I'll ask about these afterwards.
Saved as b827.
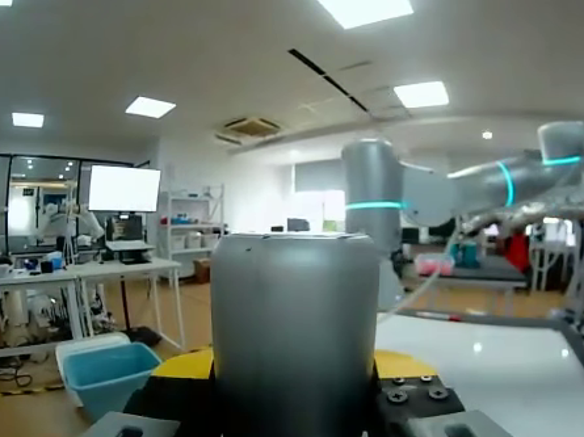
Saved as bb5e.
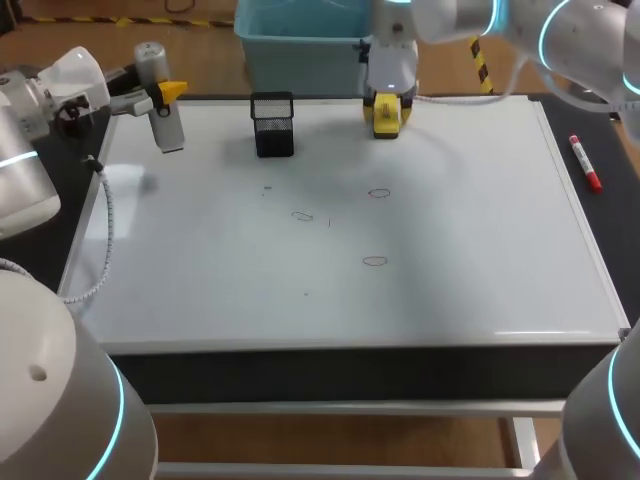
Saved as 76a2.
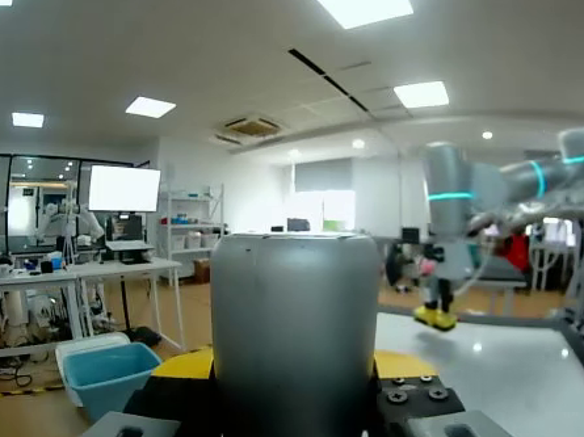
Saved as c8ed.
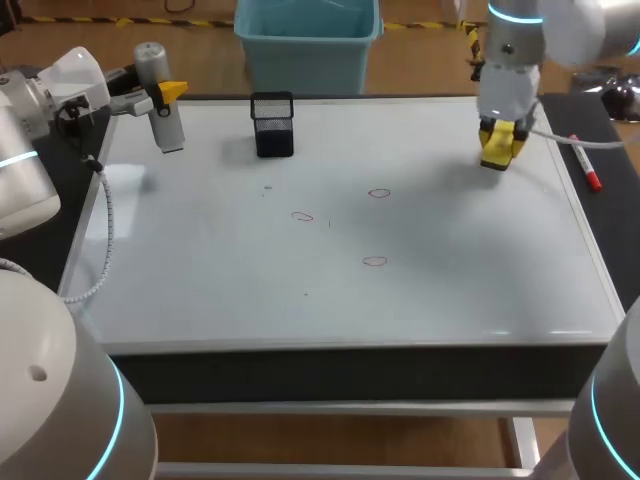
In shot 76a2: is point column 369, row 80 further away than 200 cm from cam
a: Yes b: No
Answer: a
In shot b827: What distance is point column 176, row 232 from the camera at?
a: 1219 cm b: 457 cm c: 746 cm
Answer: b
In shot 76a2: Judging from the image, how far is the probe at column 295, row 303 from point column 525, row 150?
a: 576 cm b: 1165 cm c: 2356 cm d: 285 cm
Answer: a
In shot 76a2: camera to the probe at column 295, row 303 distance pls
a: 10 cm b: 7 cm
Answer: b
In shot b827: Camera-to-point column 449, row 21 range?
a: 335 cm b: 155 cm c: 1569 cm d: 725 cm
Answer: b
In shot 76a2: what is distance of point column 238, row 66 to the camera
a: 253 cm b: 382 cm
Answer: a
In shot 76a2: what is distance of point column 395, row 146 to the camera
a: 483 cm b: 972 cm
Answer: a
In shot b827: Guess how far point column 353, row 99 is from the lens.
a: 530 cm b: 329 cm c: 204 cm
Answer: b
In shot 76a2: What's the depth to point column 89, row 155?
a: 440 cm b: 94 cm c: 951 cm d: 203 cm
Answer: a
